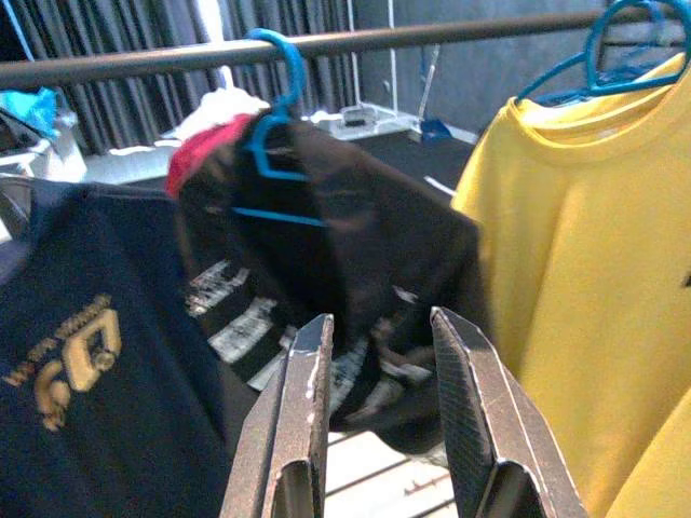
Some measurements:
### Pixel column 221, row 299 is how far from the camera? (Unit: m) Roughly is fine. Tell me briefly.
I'd estimate 0.44 m.

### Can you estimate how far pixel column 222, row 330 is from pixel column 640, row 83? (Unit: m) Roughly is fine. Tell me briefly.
Around 0.43 m.

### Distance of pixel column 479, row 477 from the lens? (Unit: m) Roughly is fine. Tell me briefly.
0.07 m, roughly.

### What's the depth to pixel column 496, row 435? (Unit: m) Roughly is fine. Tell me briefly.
Somewhere near 0.07 m.

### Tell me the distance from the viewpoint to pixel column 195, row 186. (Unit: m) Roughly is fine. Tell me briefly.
0.41 m.

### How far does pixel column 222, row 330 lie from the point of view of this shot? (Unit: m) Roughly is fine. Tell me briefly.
Estimated at 0.44 m.

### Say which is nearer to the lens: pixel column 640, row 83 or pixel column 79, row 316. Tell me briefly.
Pixel column 640, row 83 is closer to the camera.

